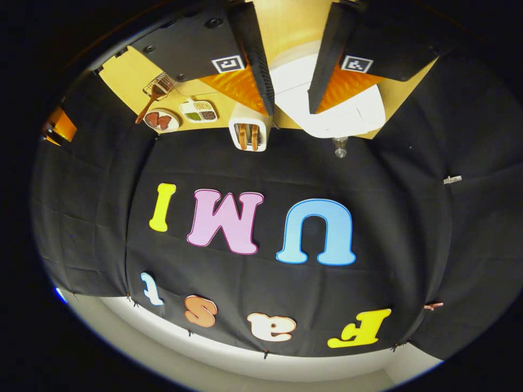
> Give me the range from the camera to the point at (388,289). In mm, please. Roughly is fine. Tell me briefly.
I'd say 531 millimeters.
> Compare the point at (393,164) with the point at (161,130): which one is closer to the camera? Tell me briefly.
It looks like the point at (393,164) is nearer.
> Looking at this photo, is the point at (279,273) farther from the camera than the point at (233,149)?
No
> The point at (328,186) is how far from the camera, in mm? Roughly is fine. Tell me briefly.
Its depth is about 685 millimeters.
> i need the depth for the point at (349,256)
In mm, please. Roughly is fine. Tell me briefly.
Depth: 616 millimeters.
